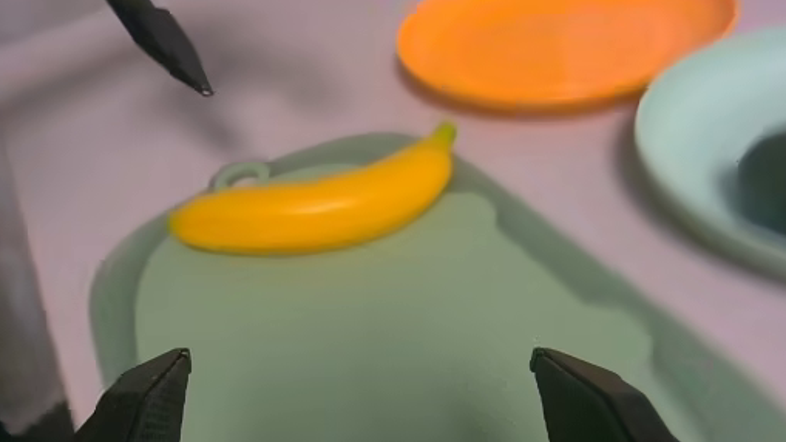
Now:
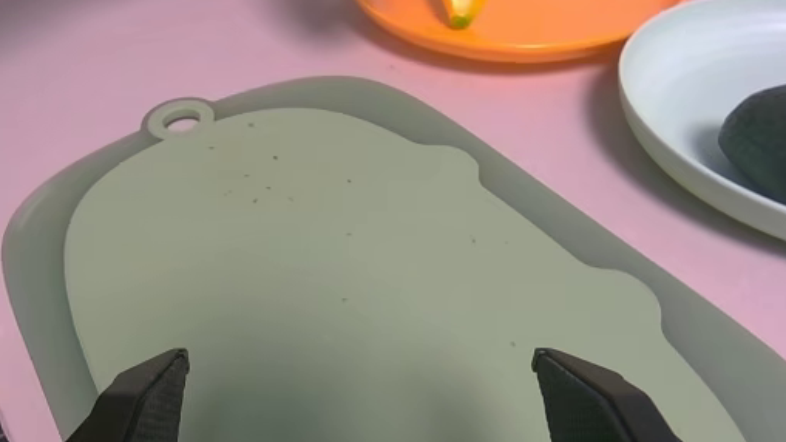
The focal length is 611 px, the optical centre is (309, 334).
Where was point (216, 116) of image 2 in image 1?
[272, 173]
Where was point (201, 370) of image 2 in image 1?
[231, 390]
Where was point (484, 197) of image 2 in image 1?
[497, 239]
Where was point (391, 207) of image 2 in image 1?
[410, 250]
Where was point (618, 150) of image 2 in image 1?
[635, 191]
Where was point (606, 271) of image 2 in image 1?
[602, 306]
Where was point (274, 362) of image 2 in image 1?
[290, 385]
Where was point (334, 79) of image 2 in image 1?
[378, 135]
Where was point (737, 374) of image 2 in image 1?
[716, 406]
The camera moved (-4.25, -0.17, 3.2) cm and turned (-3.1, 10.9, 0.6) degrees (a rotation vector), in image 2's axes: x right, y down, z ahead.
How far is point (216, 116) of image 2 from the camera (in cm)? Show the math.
In image 1: (272, 173)
Lens distortion: small
Without the rotation = (272, 173) rotated by (3.1, -10.9, -0.6) degrees = (149, 132)
Disparity in x = 149 − 216 = -67 px
Pixels from centre = 149 − 309 = -160 px
Depth = (focal length × move right − pixels from centre × move ahead) ÷ disparity = (611 × (-4.25) − (-160) × 3.2) ÷ (-67) = (-2596.75 − (-512)) ÷ (-67) = -2084.75 ÷ (-67) = 31.1 cm
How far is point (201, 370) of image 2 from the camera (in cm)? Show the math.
In image 1: (231, 390)
Lens distortion: small
Without the rotation = (231, 390) rotated by (3.1, -10.9, -0.6) degrees = (109, 360)
Disparity in x = 109 − 201 = -92 px
Pixels from centre = 109 − 309 = -200 px
Depth = (focal length × move right − pixels from centre × move ahead) ÷ disparity = (611 × (-4.25) − (-200) × 3.2) ÷ (-92) = (-2596.75 − (-640)) ÷ (-92) = -1956.75 ÷ (-92) = 21.3 cm
